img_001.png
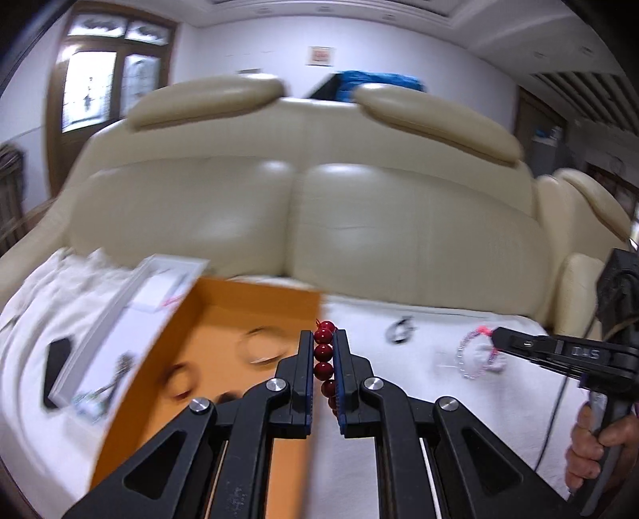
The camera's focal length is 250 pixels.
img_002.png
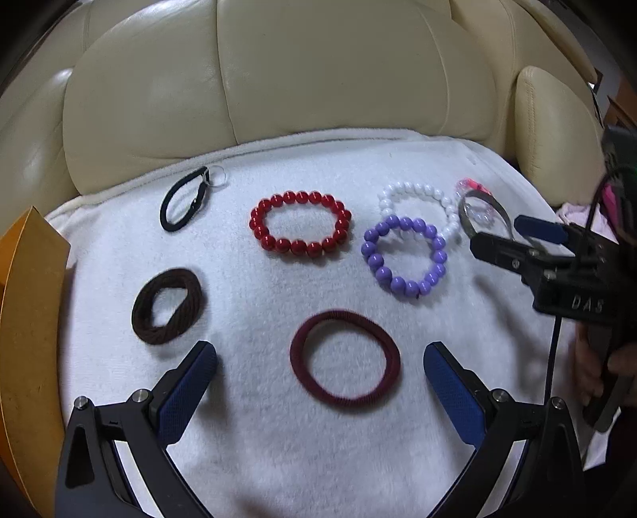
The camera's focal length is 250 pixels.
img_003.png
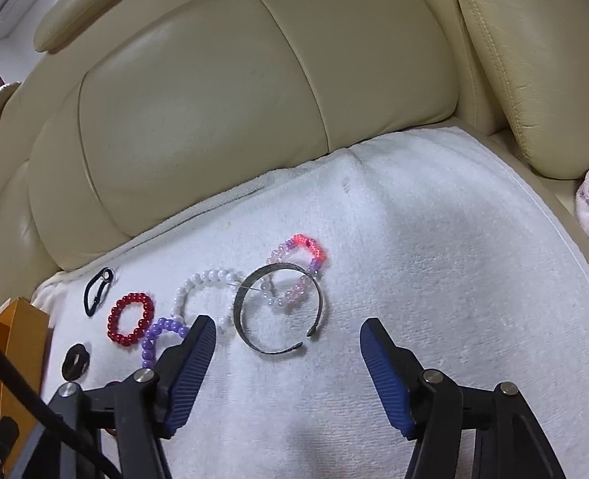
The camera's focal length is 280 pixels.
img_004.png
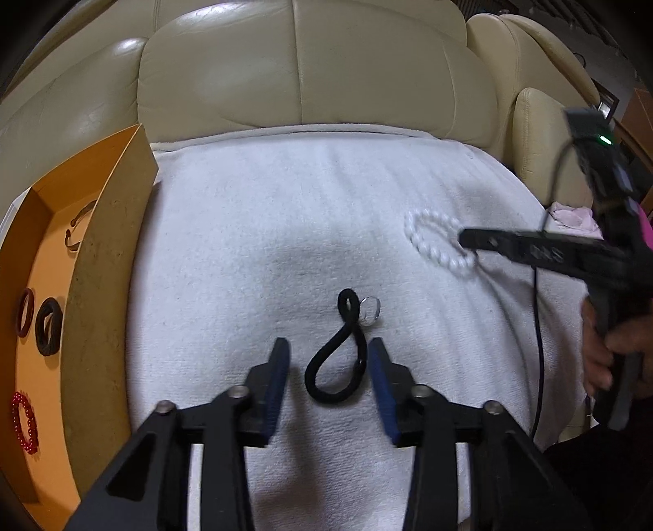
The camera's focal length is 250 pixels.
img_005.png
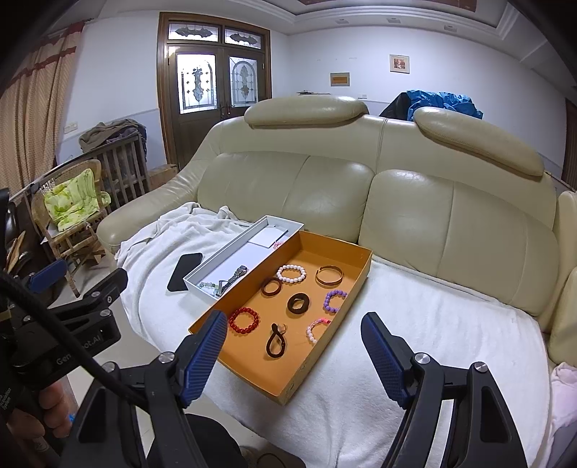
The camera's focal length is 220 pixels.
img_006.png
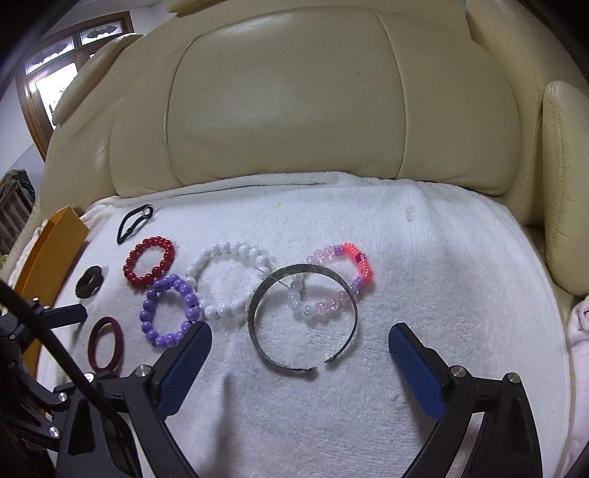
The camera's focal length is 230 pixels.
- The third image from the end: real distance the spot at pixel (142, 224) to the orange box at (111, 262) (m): 0.070
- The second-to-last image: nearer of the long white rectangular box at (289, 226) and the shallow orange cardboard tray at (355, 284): shallow orange cardboard tray
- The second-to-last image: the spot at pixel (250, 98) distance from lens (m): 3.083
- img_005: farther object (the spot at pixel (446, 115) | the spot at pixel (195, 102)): spot at pixel (195, 102)
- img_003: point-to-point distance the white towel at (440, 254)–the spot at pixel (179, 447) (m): 0.222
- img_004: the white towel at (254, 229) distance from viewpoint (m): 0.181
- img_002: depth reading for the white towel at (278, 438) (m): 0.093
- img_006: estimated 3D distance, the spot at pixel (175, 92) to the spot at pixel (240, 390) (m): 0.329
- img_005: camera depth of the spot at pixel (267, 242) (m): 0.630
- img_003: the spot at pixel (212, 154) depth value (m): 0.272
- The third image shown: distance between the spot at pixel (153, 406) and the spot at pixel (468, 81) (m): 0.452
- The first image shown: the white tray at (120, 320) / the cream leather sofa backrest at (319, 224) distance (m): 0.409
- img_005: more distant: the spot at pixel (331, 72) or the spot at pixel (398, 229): spot at pixel (331, 72)
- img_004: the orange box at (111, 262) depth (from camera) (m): 0.121
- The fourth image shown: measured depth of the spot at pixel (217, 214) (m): 0.187
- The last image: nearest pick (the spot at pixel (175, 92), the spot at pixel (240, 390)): spot at pixel (240, 390)
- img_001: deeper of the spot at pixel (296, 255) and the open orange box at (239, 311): spot at pixel (296, 255)
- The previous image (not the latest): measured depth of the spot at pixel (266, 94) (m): 3.239
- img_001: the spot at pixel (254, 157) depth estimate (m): 0.519
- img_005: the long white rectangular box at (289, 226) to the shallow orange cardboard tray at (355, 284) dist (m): 0.317
